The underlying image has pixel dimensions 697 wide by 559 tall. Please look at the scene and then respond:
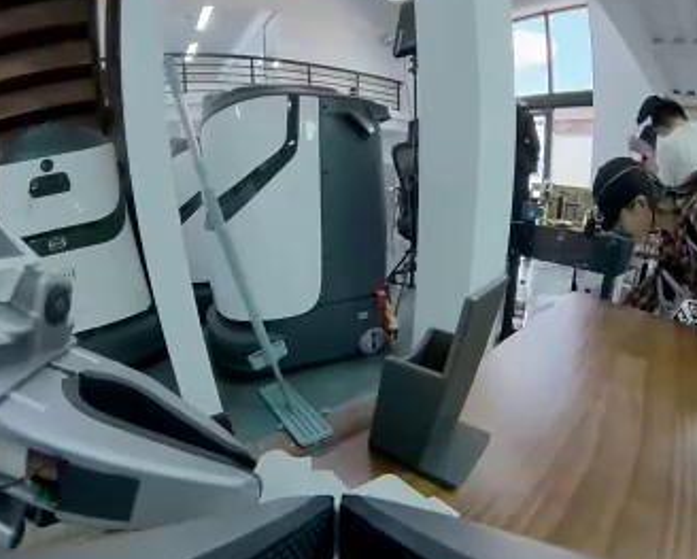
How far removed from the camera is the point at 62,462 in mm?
65

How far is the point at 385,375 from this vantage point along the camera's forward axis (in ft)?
0.80

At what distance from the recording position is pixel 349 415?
0.93m

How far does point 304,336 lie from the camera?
1.17 meters

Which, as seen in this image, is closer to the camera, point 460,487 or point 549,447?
point 460,487

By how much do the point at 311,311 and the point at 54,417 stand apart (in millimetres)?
1094

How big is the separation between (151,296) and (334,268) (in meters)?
0.91

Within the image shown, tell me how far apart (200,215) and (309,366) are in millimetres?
987

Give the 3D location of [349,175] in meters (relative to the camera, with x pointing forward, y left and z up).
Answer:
(1.156, -0.005, 0.375)

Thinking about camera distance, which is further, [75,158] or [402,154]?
[402,154]

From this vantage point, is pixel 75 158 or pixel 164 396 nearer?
pixel 164 396

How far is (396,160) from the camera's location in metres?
2.17

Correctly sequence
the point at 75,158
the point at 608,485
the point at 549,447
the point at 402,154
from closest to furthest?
the point at 608,485, the point at 549,447, the point at 75,158, the point at 402,154

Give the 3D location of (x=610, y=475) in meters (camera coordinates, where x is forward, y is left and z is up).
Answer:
(0.206, -0.238, -0.162)

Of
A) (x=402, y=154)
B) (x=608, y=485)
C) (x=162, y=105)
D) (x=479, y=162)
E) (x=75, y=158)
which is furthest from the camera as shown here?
(x=402, y=154)

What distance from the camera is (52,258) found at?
97.4 centimetres

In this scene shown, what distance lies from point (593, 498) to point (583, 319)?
0.47m

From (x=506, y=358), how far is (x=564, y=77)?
706.8 centimetres

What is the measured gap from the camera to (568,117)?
5.14m

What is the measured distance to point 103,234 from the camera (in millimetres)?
1105

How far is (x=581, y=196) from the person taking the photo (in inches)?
170.14

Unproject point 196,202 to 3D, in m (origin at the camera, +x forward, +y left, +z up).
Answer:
(1.616, 0.794, 0.424)

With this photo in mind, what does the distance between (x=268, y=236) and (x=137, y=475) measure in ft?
3.39
